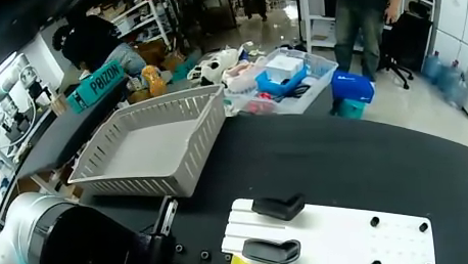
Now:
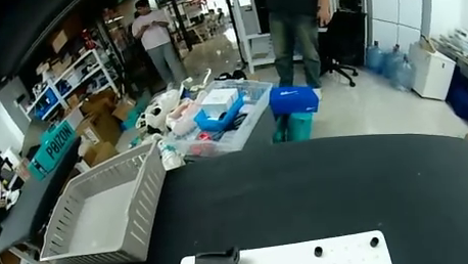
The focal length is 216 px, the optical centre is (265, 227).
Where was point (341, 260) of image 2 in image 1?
[393, 235]
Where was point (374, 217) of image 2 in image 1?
[427, 207]
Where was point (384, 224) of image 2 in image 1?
[433, 215]
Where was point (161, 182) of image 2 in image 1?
[220, 126]
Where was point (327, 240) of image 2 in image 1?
[383, 214]
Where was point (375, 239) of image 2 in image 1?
[424, 225]
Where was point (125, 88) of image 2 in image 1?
[176, 42]
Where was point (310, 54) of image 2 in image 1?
[371, 47]
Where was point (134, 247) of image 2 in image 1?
[184, 178]
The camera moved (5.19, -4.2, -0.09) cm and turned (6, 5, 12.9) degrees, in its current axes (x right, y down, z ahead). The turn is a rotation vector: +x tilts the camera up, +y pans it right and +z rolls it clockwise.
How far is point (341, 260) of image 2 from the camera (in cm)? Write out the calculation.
In image 1: (393, 235)
Lens distortion: too large to triangulate
Estimated depth ≈ 26.9 cm
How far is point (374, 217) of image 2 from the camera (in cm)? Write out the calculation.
In image 1: (427, 207)
Lens distortion: too large to triangulate
Estimated depth ≈ 29.9 cm
